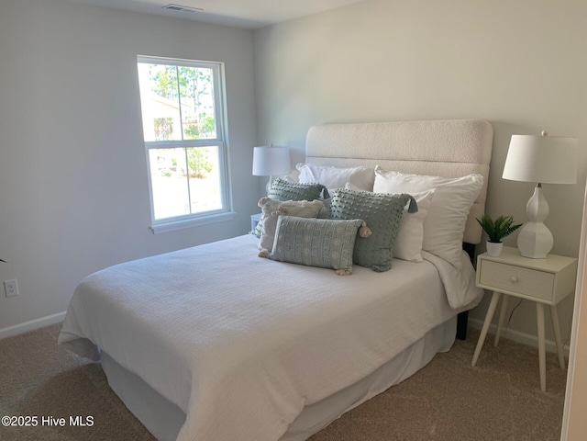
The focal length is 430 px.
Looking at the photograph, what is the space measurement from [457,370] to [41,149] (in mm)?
3074

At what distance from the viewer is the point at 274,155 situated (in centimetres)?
370

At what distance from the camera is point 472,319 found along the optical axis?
2914 millimetres

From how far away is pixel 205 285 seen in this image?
2129mm

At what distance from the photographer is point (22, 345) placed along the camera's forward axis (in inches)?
111

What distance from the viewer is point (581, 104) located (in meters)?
2.30

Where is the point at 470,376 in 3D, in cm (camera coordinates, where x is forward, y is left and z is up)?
(237, -99, -87)

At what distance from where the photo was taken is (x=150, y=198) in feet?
12.0

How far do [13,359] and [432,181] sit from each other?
2812mm

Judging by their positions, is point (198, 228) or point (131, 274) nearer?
point (131, 274)

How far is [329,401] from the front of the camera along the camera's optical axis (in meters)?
1.94

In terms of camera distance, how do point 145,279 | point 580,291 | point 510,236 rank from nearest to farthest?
point 580,291
point 145,279
point 510,236

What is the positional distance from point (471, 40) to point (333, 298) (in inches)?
73.7

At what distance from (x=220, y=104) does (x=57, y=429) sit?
9.69ft

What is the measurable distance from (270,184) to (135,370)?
2.28 m

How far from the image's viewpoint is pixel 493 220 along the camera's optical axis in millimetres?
2719

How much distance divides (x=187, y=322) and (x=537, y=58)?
2352 mm

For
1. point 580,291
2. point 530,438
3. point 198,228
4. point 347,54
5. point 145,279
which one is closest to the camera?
point 580,291

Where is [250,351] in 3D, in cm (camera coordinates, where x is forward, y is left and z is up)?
(158, 16, -48)

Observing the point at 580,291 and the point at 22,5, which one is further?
the point at 22,5

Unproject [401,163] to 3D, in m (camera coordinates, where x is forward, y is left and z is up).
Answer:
(2.96, -0.75, 0.40)

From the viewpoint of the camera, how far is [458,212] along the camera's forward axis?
2498 millimetres

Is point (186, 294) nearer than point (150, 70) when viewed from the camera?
Yes
